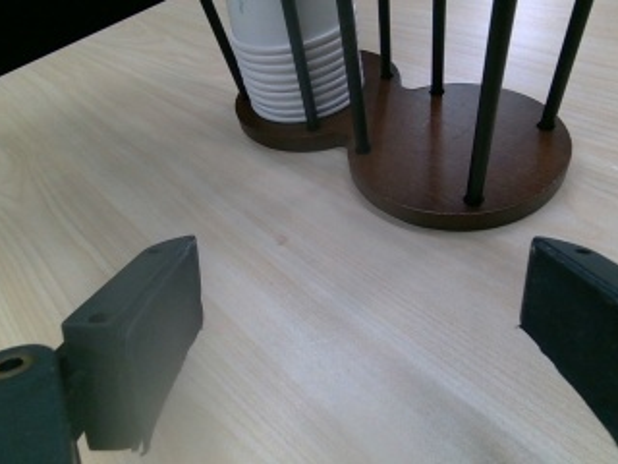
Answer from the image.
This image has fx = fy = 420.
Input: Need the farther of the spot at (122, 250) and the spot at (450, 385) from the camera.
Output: The spot at (122, 250).
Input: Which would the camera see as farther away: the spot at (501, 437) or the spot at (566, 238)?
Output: The spot at (566, 238).
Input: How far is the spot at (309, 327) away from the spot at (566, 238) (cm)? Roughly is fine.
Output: 11 cm.
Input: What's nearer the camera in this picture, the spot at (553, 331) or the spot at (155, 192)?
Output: The spot at (553, 331).
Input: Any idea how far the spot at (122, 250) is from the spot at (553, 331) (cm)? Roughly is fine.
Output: 20 cm.
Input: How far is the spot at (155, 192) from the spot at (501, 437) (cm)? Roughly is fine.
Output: 21 cm.
